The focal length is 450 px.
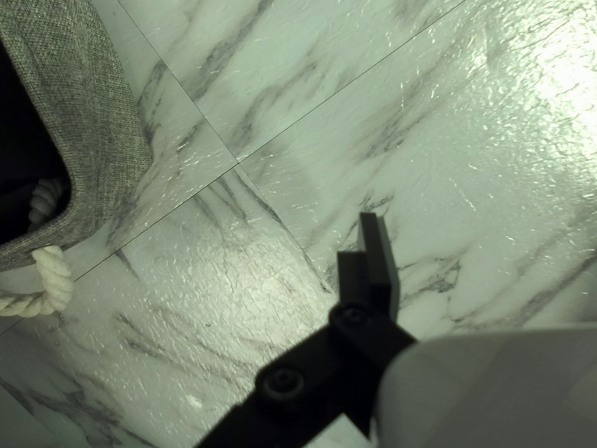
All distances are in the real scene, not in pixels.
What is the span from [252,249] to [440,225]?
0.16 m

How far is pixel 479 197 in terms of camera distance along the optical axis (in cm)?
35.5

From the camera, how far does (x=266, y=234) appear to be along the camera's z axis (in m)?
0.37

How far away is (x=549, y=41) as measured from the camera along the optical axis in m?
0.32

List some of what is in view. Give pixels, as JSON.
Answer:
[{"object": "basket", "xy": [86, 108]}]

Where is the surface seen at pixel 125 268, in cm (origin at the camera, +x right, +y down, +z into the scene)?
(-14.6, 3.8, 38.7)

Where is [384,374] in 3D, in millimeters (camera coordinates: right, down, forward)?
(16, 29, 83)

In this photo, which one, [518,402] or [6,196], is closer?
[518,402]

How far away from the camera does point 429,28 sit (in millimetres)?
324

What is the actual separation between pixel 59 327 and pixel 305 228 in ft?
0.78

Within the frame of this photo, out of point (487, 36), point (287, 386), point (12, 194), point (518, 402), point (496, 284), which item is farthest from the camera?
point (496, 284)

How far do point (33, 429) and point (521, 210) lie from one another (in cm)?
48.8

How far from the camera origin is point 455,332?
38.7 cm

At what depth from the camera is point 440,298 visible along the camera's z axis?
14.94 inches

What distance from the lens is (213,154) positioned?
0.36 metres

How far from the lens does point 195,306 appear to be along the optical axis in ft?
1.29

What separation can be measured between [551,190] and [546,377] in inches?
13.06

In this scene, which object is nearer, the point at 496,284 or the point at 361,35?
the point at 361,35
